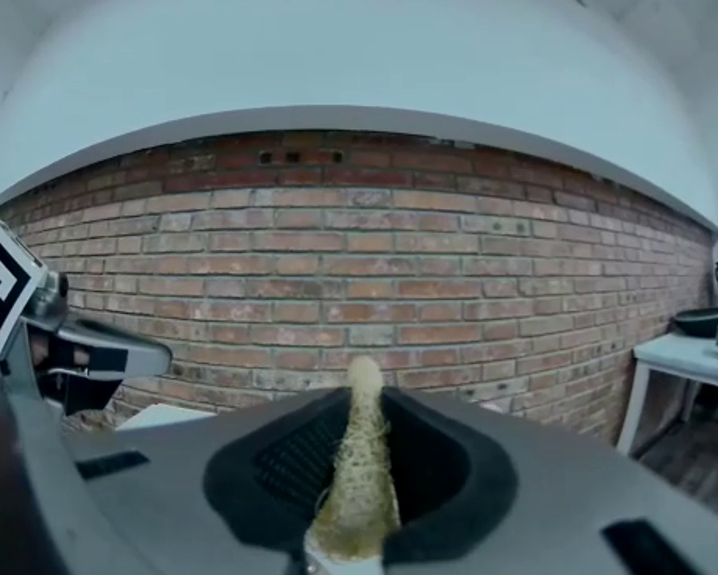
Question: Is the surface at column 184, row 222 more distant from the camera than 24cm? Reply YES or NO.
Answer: YES

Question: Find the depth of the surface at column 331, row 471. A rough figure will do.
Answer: 9cm

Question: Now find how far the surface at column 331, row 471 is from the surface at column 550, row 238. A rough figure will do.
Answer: 83cm

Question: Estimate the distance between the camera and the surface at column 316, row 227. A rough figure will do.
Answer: 57cm

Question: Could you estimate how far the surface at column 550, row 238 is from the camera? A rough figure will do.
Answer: 61cm

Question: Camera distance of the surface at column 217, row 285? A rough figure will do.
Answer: 56cm

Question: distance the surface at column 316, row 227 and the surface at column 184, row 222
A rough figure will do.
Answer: 37cm

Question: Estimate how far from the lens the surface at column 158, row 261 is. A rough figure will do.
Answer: 55cm

